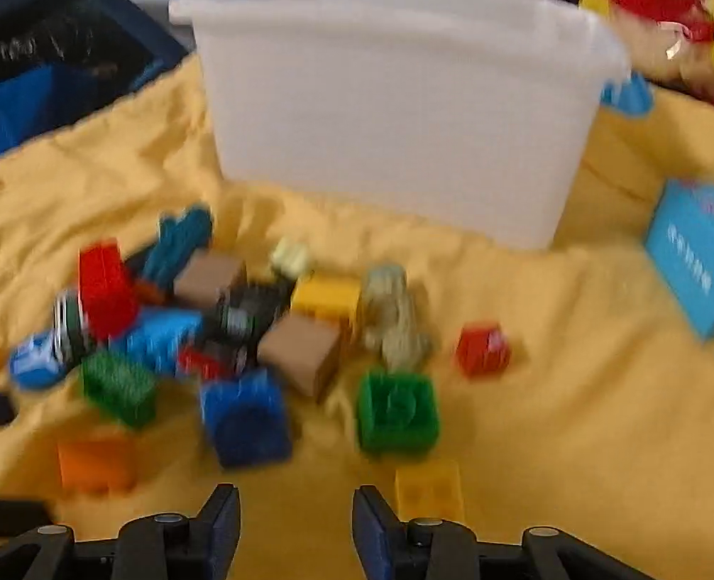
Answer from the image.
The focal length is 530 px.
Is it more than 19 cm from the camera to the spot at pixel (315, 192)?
Yes

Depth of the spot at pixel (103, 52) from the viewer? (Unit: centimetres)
96.4

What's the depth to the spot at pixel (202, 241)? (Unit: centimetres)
28.6

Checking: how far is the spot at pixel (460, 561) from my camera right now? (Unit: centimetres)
8.1

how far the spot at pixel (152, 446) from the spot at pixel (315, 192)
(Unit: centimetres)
20.8

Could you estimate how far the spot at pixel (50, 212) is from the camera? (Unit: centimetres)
34.7

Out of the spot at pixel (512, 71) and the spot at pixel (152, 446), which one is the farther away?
spot at pixel (512, 71)

